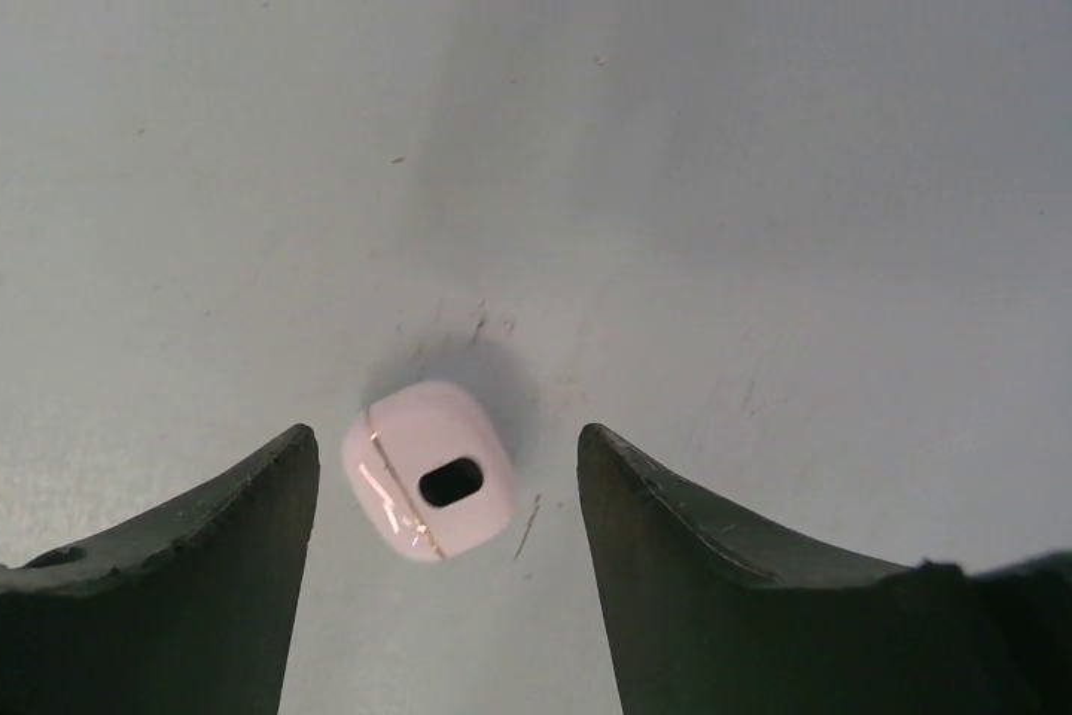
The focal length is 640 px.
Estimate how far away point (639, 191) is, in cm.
18.4
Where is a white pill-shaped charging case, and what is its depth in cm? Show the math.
Position in the image: (426, 462)
Endpoints: (392, 394), (468, 548)
Size in the image = √((468 − 392)² + (548 − 394)²) = 172 px
Physical size ≈ 5.1 cm
Distance = focal length × physical size ÷ size in the image = 640 × 5.1 ÷ 172 = 19.0 cm
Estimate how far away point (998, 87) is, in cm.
18.0
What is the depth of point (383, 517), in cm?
18.9
